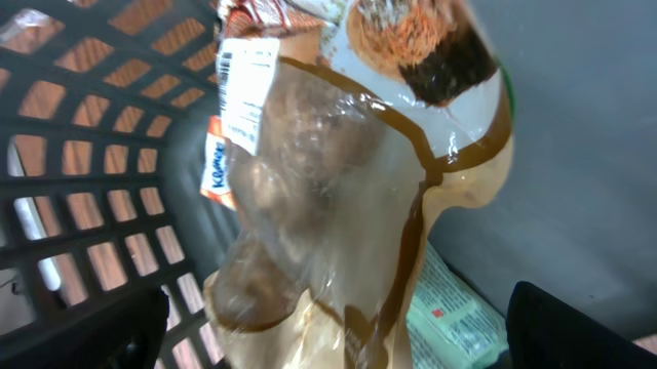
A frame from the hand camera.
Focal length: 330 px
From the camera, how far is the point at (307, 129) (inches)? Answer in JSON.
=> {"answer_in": 4.5}
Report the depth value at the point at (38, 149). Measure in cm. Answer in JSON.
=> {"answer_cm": 16.2}
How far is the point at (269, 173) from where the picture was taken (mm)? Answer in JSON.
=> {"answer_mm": 123}
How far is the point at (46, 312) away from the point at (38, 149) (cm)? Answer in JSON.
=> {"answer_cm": 7.8}
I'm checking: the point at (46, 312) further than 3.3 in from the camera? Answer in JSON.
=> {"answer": true}
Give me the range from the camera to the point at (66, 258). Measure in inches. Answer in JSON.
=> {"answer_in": 6.4}
